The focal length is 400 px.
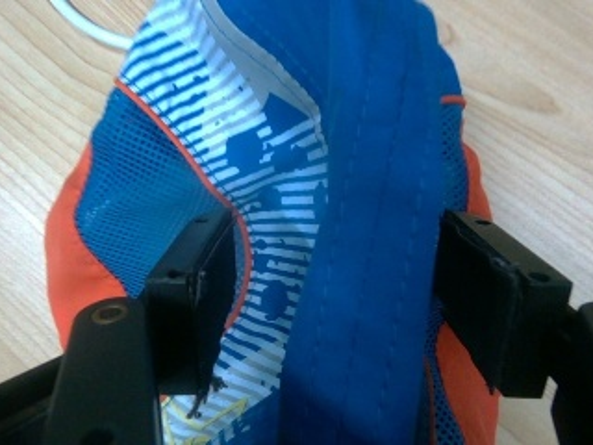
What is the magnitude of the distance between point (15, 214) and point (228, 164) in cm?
11.0

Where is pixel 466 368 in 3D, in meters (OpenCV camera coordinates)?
(0.042, 0.036, 0.099)

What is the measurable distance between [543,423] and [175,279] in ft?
0.49

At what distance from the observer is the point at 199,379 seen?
7.5 cm

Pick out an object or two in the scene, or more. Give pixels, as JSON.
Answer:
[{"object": "cap", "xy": [377, 221]}]

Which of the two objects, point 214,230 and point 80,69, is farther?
point 80,69

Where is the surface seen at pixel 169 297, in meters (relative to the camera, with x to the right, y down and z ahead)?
(-0.022, 0.013, 0.069)

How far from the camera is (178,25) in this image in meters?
0.11

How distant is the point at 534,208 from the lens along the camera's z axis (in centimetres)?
15.8

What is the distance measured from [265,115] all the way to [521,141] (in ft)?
0.36

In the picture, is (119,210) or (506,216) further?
(506,216)

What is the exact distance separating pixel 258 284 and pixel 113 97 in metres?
0.07

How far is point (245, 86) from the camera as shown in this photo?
0.11m

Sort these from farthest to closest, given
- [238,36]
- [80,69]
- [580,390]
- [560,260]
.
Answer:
[80,69] > [560,260] > [238,36] > [580,390]

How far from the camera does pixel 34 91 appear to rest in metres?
0.17

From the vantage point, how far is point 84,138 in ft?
0.56

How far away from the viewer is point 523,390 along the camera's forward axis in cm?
7.5

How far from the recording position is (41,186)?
169mm
